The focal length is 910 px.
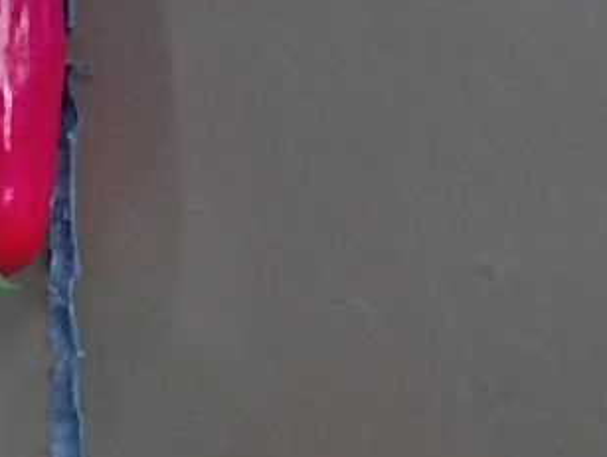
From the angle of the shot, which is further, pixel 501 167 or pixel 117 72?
pixel 117 72

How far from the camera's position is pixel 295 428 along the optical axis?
0.222 meters

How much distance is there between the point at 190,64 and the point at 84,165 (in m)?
0.038

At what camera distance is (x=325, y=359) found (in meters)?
0.222

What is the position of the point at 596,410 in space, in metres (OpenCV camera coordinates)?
(0.066, 0.041, 0.209)

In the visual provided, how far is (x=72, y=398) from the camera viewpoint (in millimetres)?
234

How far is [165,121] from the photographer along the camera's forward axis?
23.5 centimetres

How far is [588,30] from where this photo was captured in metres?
0.216

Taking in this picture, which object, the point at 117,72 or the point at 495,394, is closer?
the point at 495,394

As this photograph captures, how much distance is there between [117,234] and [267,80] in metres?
0.055

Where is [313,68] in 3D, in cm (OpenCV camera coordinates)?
(0.2, -3.9, 22.8)

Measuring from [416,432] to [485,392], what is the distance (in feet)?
0.062

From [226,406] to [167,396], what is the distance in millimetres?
16

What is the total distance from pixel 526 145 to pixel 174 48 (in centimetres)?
9.1

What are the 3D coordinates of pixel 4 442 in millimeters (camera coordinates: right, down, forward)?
(-80, 57, 238)

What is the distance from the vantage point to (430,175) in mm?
221

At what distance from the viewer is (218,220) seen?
230 millimetres

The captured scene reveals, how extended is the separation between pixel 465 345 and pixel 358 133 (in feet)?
0.187

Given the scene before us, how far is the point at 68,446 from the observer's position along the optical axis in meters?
0.234

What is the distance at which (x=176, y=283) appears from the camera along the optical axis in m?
0.231
